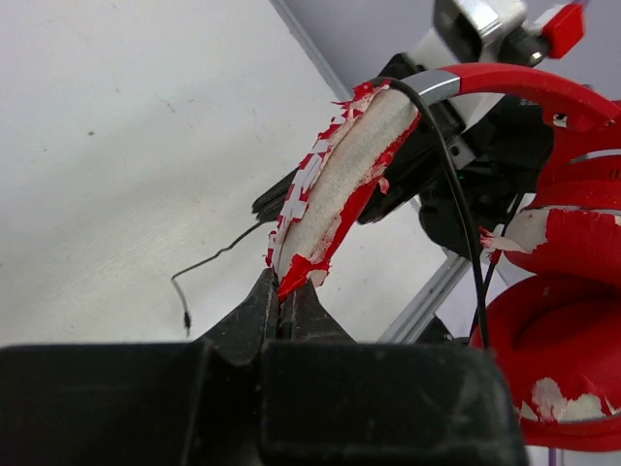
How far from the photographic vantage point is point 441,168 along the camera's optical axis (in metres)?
0.247

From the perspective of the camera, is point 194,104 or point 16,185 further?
point 194,104

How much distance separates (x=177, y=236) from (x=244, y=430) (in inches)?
18.50

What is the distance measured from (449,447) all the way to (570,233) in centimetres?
14.5

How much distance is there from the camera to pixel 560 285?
16.2 cm

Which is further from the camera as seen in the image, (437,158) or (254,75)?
(254,75)

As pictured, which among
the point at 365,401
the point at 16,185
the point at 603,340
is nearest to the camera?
the point at 365,401

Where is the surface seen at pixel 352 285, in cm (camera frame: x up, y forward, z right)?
(-7.9, 61.4, 8.0)

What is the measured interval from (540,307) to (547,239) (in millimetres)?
36

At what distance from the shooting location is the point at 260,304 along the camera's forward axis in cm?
10.6

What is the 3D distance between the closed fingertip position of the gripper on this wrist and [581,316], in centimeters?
11.9

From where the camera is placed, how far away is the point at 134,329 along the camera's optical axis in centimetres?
45.7

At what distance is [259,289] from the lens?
0.119 metres

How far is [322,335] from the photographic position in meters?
0.084

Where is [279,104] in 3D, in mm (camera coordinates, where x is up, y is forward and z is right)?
(217, 626, -38)

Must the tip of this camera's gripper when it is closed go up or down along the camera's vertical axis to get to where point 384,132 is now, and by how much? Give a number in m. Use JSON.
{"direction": "up", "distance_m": 0.047}

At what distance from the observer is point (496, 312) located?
177mm

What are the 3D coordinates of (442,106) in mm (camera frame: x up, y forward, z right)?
(76, 221, 81)

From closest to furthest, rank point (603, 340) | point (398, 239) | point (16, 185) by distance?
point (603, 340) → point (16, 185) → point (398, 239)

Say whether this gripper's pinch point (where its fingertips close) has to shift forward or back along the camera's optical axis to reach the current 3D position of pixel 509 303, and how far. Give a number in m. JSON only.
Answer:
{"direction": "forward", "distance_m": 0.026}

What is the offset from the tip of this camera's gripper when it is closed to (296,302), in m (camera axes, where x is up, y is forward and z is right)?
(-0.002, -0.043, 0.003)

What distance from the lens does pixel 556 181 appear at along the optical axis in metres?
0.160

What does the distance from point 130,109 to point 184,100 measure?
0.077 m

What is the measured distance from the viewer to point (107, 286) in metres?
0.453

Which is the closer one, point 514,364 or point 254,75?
point 514,364

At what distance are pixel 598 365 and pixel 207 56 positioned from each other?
606 mm

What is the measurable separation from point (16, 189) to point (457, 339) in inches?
27.02
